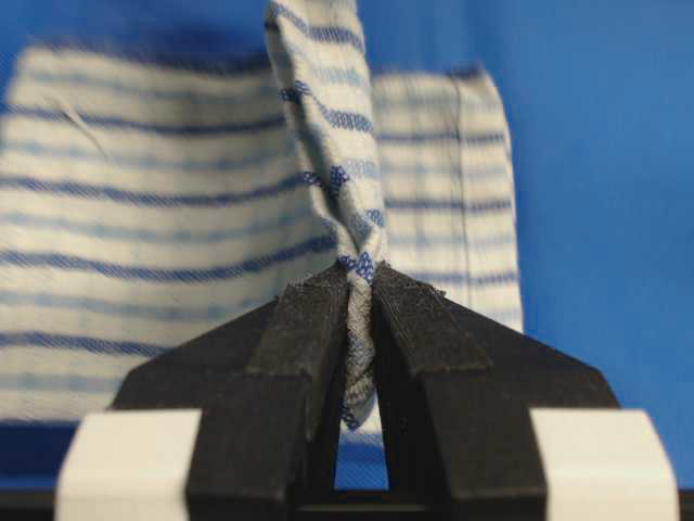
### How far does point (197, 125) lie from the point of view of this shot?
roughly 25.5 cm

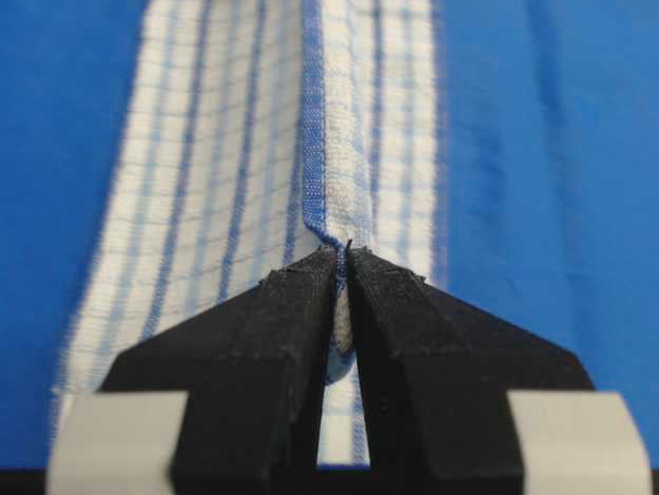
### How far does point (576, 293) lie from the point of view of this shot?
roughly 25.8 cm

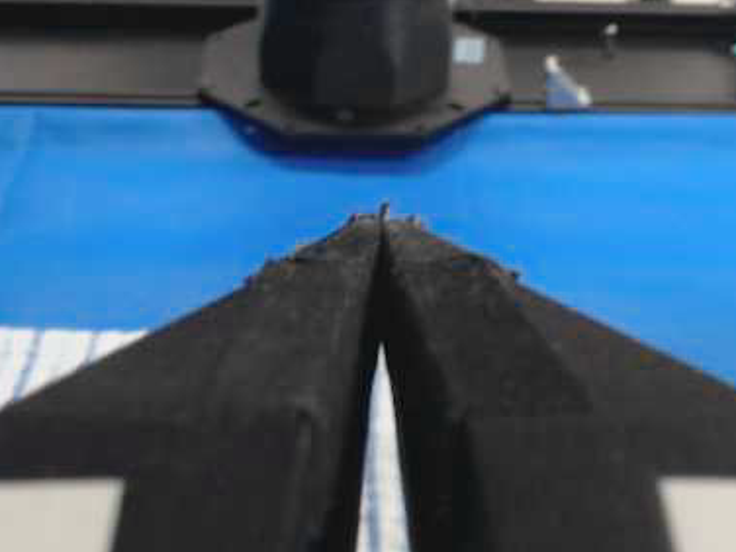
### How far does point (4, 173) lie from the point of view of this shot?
roughly 74.0 cm

